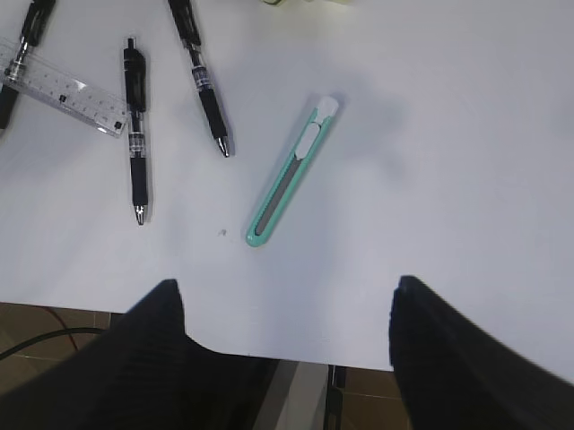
In this wrist-cam shot, is the green utility knife at (262, 227) right of the fingers? Format: JSON

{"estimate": false}

In this wrist-cam shot, is the black pen at (208, 98) right of the fingers? Format: JSON

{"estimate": false}

